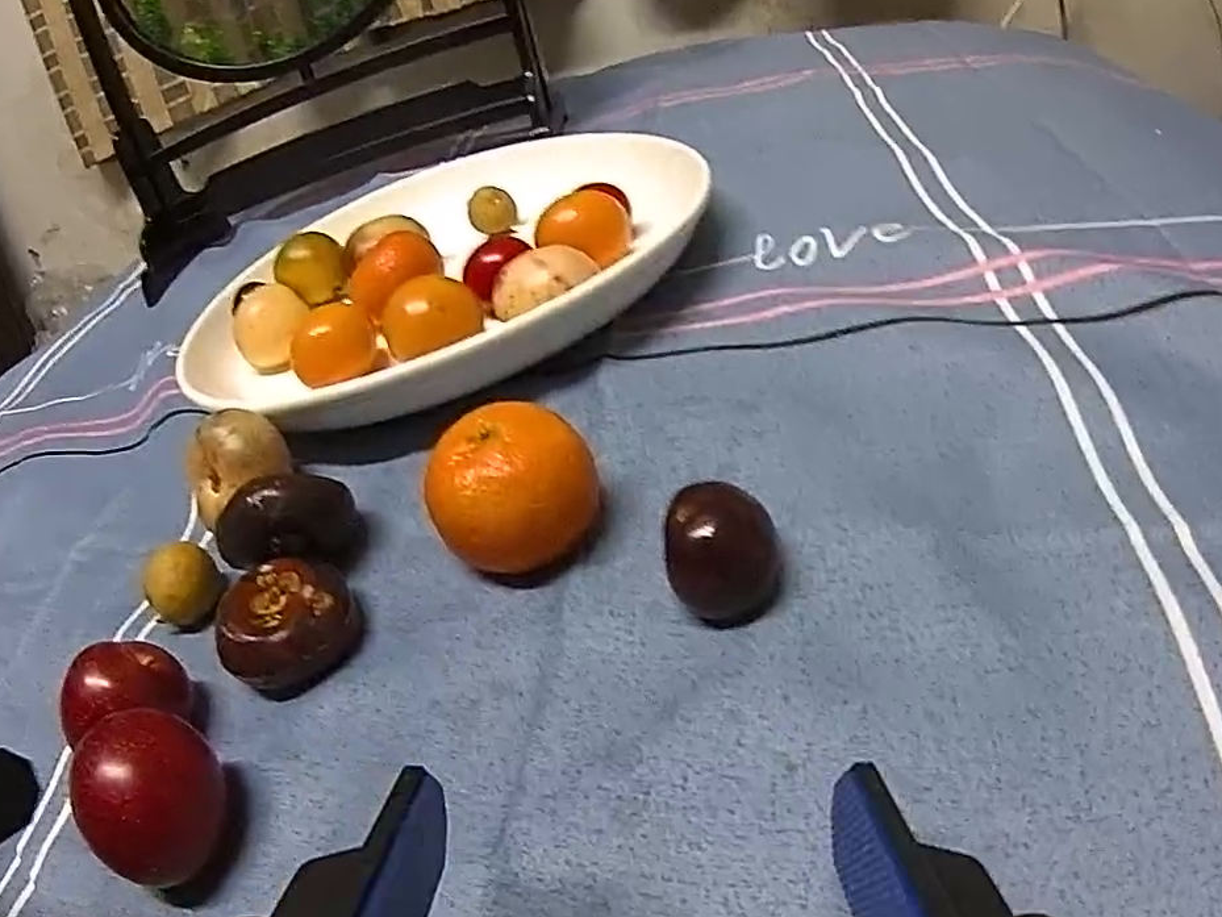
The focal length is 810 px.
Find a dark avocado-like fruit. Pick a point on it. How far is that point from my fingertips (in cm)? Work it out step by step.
Where the fingertips would meet: pixel (650, 800), depth ≈ 12.9 cm
Dark avocado-like fruit: pixel (717, 529), depth ≈ 17.7 cm
Ahead = object depth − fingertip depth = 17.7 − 12.9 = 4.8 cm
Right of the fingertips ≈ 1.5 cm
Down from the fingertips ≈ -4.7 cm
Straight-line distance = √(ahead² + right² + down²) = √(4.8² + 1.5² + (-4.7)²) = 6.9 cm
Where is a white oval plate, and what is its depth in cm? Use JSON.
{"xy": [666, 178], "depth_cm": 34.7}
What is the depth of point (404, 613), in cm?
21.3
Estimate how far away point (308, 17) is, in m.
0.469
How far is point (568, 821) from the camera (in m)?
0.158
